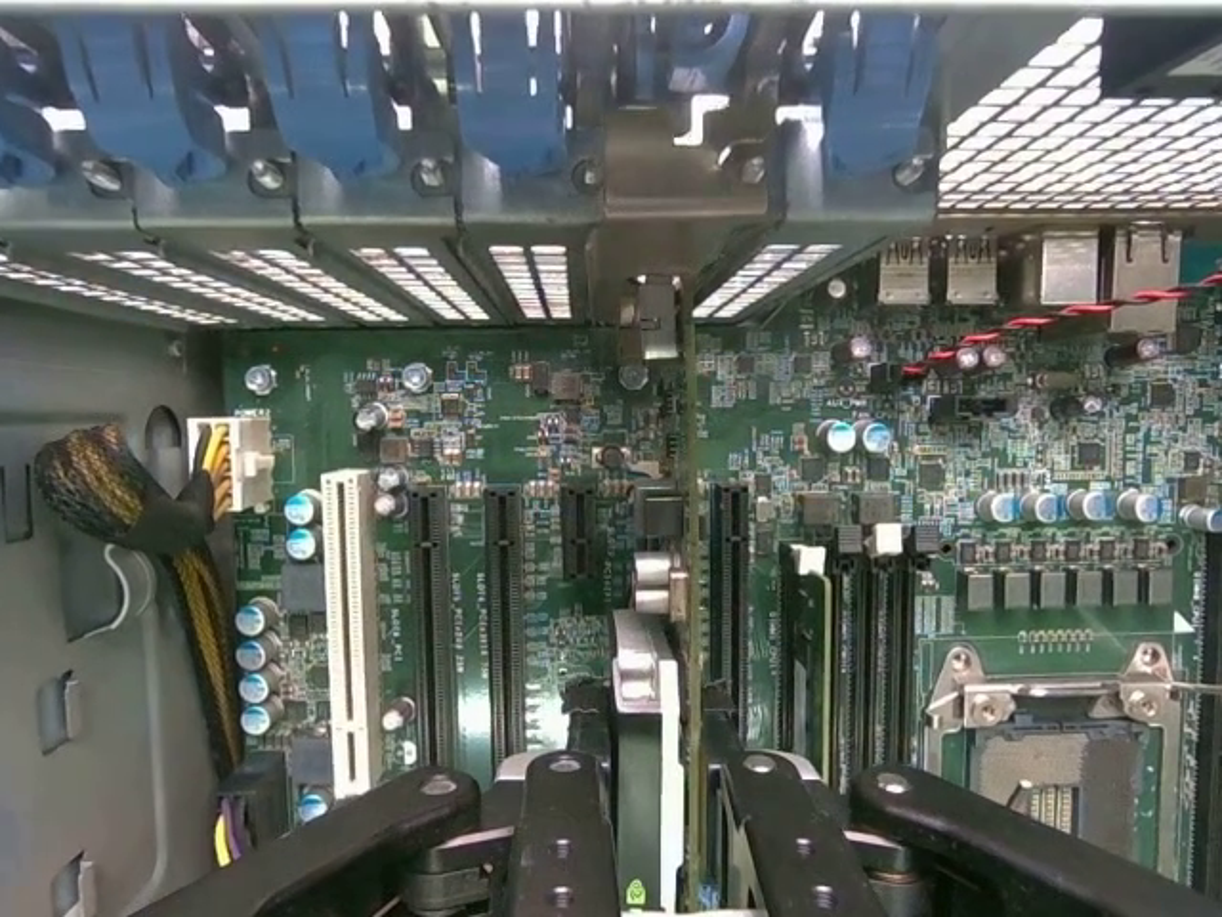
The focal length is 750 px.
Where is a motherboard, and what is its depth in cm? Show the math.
Location: (951, 553)
Edges: (237, 539), (1204, 587)
Size in the image = √((1204 − 237)² + (587 − 539)²) = 968 px
Physical size ≈ 27.4 cm
Distance = focal length × physical size ÷ size in the image = 750 × 27.4 ÷ 968 = 21.2 cm
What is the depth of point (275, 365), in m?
0.202
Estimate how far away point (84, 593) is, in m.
0.155
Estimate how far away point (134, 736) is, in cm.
17.1
